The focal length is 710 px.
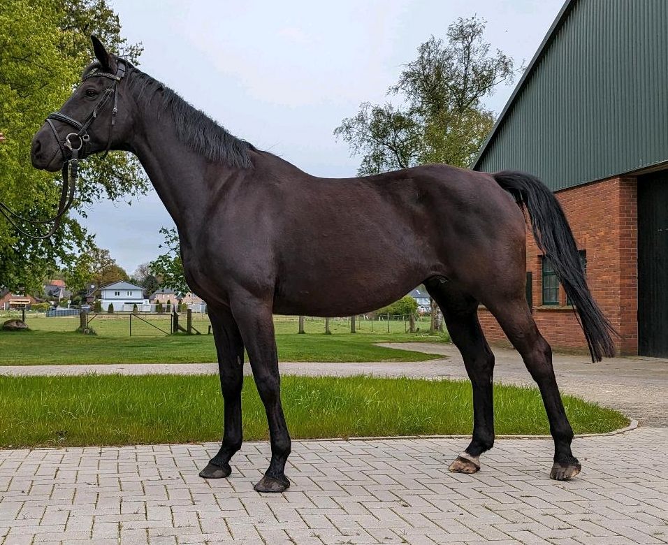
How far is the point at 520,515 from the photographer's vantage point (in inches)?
155

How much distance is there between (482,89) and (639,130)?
20.3 meters

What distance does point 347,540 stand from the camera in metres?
3.45

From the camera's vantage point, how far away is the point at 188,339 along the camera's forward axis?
25.7 m

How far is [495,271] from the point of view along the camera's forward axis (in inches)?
193

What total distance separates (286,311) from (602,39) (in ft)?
49.4

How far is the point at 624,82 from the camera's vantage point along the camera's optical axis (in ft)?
53.2

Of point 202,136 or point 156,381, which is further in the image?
point 156,381

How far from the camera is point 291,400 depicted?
7812 mm

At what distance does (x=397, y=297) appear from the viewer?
5.07 metres

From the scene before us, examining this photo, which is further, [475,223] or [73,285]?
[73,285]

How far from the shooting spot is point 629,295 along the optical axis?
53.4 ft

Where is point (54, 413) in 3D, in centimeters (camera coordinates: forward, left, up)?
(683, 270, -137)

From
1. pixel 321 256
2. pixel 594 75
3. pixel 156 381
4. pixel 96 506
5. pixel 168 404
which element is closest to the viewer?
pixel 96 506

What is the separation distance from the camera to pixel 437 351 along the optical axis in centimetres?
2027

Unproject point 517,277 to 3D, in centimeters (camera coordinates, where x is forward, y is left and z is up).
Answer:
(497, -129, -4)

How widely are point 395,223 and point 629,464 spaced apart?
2.59m

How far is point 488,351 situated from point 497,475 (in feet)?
3.15

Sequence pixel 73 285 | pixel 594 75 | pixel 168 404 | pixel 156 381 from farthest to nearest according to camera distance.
pixel 73 285, pixel 594 75, pixel 156 381, pixel 168 404

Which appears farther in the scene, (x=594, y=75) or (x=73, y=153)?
(x=594, y=75)

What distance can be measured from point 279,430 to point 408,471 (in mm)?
1075

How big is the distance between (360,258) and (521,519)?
1.96m

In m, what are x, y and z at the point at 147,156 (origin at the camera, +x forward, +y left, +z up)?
(4.98, 1.32, 0.82)
